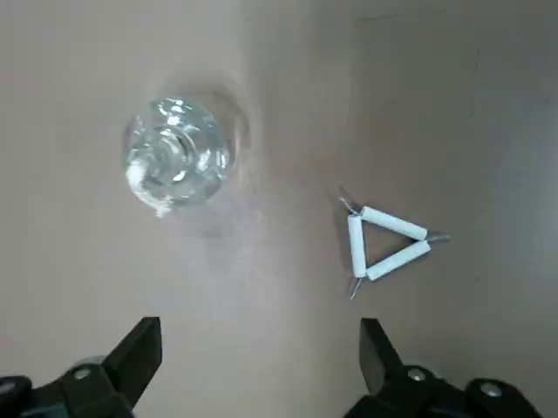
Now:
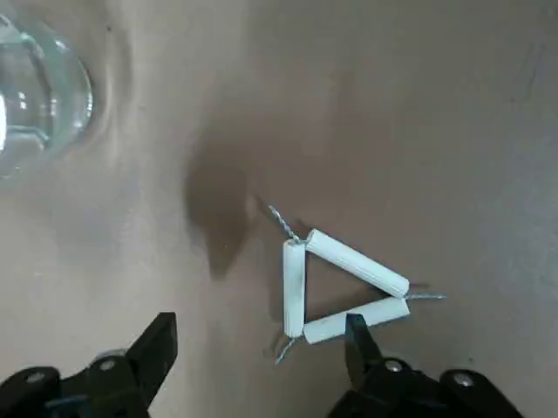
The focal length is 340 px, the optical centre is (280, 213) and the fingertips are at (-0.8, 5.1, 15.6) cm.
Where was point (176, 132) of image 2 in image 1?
[278, 161]
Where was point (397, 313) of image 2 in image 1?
[422, 250]
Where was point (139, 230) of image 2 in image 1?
[257, 226]
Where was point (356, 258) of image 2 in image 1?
[392, 220]
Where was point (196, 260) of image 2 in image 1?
[293, 238]
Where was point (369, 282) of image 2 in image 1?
[402, 233]
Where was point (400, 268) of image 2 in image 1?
[420, 222]
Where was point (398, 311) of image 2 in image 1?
[423, 249]
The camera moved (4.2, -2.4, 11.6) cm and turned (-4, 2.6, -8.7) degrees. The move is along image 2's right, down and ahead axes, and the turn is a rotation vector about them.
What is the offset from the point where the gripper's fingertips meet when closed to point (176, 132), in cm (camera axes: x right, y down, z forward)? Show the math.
In image 1: (278, 161)
Lens distortion: small
With the camera's turn undone = (278, 161) rotated by (4, -2.6, 8.7) degrees = (272, 136)
Parallax in x = 272 - 176 = 96 px
Pixels from centre = 272 - 280 = -8 px
Depth = (focal length * move right - pixels from centre * move ahead) / parallax = (340 * 4.2 - (-8) * 11.6) / 96 = (1428 - (-92.8)) / 96 = 1520.8 / 96 = 15.8 cm
Right of the camera = (x - centre x) * depth / focal length = (176 - 280) * 15.8 / 340 = -4.8 cm
Down from the camera = (y - centre y) * depth / focal length = (132 - 213) * 15.8 / 340 = -3.8 cm
From the fingertips = (right, down, depth) - fingertips = (-4.8, -3.8, 15.8) - (-0.8, 5.1, 15.6) = (-4.0, -8.9, 0.2) cm
If I closed now, would that point be between the fingertips? no
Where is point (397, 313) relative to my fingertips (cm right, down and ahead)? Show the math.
In image 1: (422, 250)
Lens distortion: small
With the camera's turn undone = (422, 250) rotated by (4, -2.6, 8.7) degrees = (398, 245)
Parallax in y = 245 - 313 = -68 px
Pixels from centre = 245 - 213 = 32 px
Depth = (focal length * move down - pixels from centre * move ahead) / parallax = (340 * (-2.4) - 32 * 11.6) / (-68) = (-816 - 371.2) / (-68) = -1187.2 / (-68) = 17.5 cm
Right of the camera = (x - centre x) * depth / focal length = (397 - 280) * 17.5 / 340 = 6.0 cm
Down from the camera = (y - centre y) * depth / focal length = (313 - 213) * 17.5 / 340 = 5.1 cm
From the fingertips = (right, down, depth) - fingertips = (6.0, 5.1, 17.5) - (-0.8, 5.1, 15.6) = (6.8, 0.0, 1.9) cm
If I closed now, would that point be between the fingertips? no
